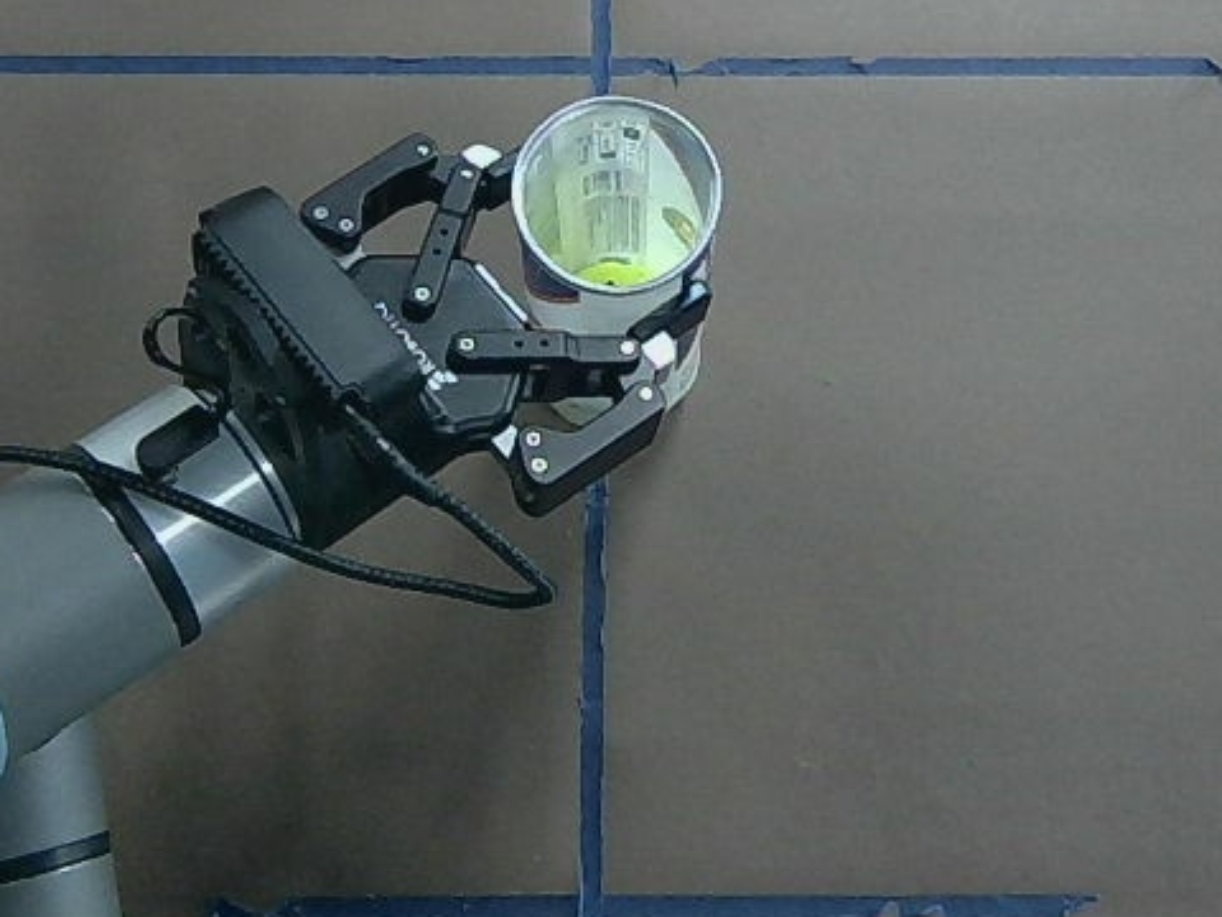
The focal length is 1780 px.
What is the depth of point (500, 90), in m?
0.89
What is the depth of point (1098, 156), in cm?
88.2
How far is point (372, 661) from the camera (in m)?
0.79
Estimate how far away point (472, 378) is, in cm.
62.1
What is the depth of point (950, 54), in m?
0.90
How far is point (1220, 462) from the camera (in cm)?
82.6
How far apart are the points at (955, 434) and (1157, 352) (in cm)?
10.8
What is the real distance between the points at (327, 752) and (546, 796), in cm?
9.8
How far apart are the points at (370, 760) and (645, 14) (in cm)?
38.8
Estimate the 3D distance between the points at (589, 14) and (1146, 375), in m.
0.33
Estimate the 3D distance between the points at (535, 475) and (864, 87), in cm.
36.1
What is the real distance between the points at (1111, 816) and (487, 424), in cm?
35.1
